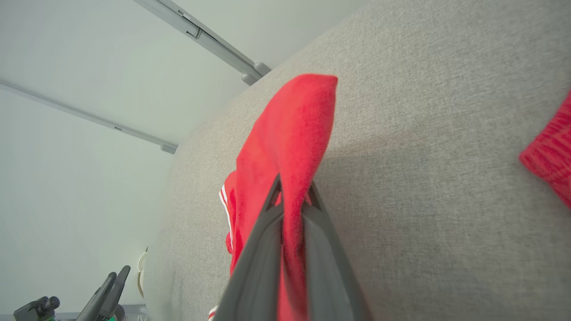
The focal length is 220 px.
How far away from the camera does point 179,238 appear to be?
42.8 centimetres

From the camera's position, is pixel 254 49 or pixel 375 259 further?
pixel 254 49

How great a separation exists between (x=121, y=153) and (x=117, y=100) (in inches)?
13.87

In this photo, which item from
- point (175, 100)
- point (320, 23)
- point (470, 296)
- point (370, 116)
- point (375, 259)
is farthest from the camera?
point (175, 100)

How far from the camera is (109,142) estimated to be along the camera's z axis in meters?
1.060

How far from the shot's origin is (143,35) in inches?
23.33

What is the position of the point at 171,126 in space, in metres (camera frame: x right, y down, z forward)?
(-0.545, -0.152, 1.049)

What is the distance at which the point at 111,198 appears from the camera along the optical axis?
103.6cm

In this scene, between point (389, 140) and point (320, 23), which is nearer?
point (389, 140)

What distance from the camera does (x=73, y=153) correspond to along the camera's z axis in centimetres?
95.6

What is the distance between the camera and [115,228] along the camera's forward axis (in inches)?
40.11

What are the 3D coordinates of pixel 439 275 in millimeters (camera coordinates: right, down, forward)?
(89, 68, 123)

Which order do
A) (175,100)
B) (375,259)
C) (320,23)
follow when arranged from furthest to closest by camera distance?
1. (175,100)
2. (320,23)
3. (375,259)

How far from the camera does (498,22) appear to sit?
0.142m

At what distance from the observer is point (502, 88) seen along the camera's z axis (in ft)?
0.429

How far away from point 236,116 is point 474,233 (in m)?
0.365

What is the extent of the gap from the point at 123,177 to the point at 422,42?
133.0 centimetres

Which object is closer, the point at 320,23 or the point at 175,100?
the point at 320,23

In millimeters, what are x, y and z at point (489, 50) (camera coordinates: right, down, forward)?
(138, -73, 142)

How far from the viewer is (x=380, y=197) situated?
0.523ft

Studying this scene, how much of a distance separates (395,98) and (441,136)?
4.9 centimetres

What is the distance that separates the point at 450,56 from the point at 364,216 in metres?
0.136

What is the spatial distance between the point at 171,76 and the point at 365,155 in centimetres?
77.4
